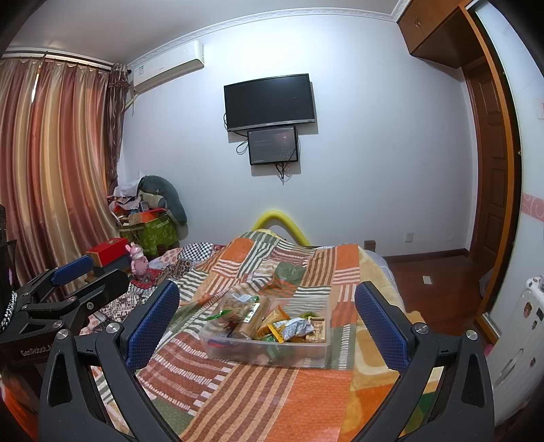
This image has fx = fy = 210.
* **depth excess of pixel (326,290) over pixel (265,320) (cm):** 28
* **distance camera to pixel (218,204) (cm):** 187
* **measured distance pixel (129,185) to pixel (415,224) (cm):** 273
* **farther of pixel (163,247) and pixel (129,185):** pixel (129,185)
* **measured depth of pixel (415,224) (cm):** 158
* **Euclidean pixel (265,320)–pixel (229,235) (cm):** 158
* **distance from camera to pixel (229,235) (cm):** 194
